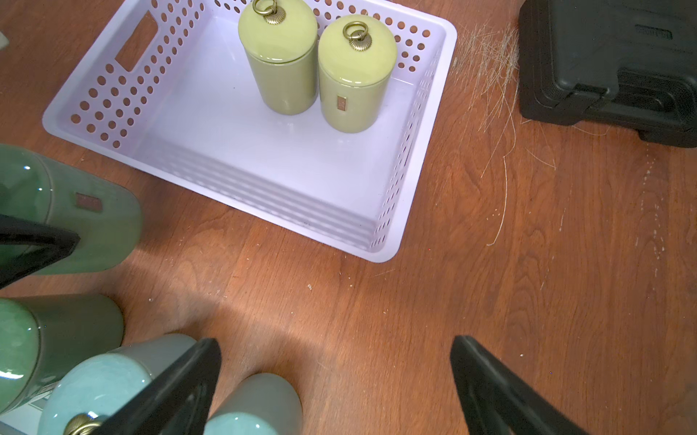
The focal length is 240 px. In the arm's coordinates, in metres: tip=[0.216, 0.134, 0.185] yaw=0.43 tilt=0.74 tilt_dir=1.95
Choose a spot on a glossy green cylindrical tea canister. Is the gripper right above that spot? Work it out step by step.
Glossy green cylindrical tea canister: at (59, 330)
Where the gripper would land: (332, 311)
Gap right in the picture ≈ -0.217 m
Gap up in the picture ≈ -0.010 m
Picture right, in the arm's axes = (cos(yaw), sin(yaw)) = (cos(0.43), sin(0.43)) = (0.909, 0.417)
Picture up, in the arm's axes = (-sin(yaw), cos(yaw)) = (-0.417, 0.909)
Move = gap right × picture right + gap up × picture up = -0.217 × (0.909, 0.417) + (-0.010) × (-0.417, 0.909) = (-0.193, -0.100) m
Target = tip + move = (0.216, 0.134) + (-0.193, -0.100) = (0.023, 0.034) m
Length of the move = √((-0.193)² + (-0.100)²) = 0.217 m
Lined up (within 0.02 m)? 0.217 ≥ 0.02, so no
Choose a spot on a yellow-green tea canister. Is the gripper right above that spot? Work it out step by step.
Yellow-green tea canister: at (357, 41)
Where the gripper would land: (332, 311)
Gap right in the picture ≈ 0.018 m
Gap up in the picture ≈ 0.231 m
Picture right, in the arm's axes = (cos(yaw), sin(yaw)) = (cos(0.43), sin(0.43)) = (0.909, 0.417)
Picture up, in the arm's axes = (-sin(yaw), cos(yaw)) = (-0.417, 0.909)
Move = gap right × picture right + gap up × picture up = 0.018 × (0.909, 0.417) + 0.231 × (-0.417, 0.909) = (-0.080, 0.217) m
Target = tip + move = (0.216, 0.134) + (-0.080, 0.217) = (0.136, 0.351) m
Length of the move = √((-0.080)² + 0.217²) = 0.231 m
Lined up (within 0.02 m)? 0.231 ≥ 0.02, so no
